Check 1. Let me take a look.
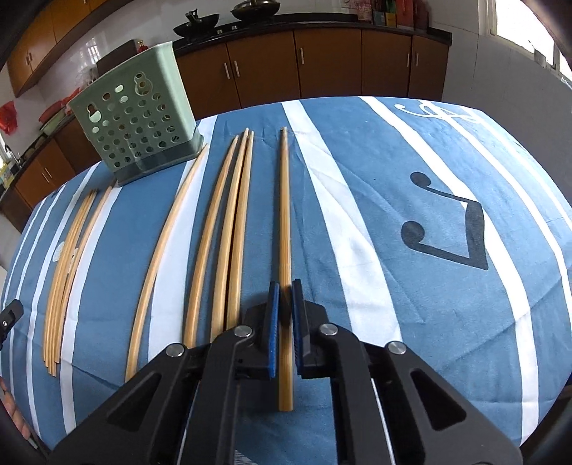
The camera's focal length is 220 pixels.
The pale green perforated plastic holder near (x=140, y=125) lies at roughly 0.180 metres from the camera.
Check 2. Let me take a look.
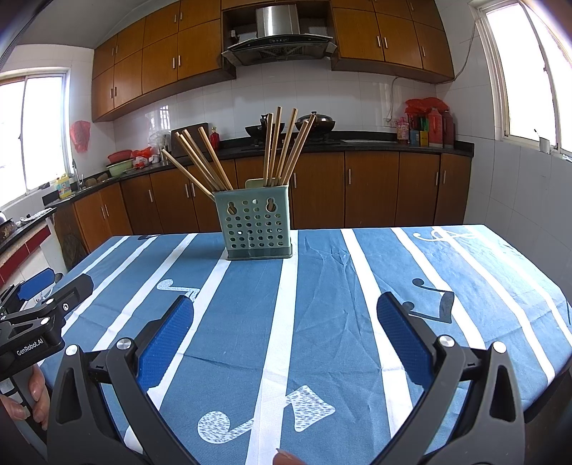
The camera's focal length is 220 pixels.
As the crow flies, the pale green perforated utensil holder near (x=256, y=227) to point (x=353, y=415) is 0.328 metres.
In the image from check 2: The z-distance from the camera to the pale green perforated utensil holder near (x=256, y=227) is 0.395 metres.
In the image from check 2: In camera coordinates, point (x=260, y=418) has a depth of 0.153 metres.
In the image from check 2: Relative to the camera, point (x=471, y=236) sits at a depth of 0.432 metres.
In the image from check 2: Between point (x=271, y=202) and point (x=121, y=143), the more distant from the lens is point (x=121, y=143).
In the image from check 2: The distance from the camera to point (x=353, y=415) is 0.149 metres.
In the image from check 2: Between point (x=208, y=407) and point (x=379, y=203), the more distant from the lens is point (x=379, y=203).
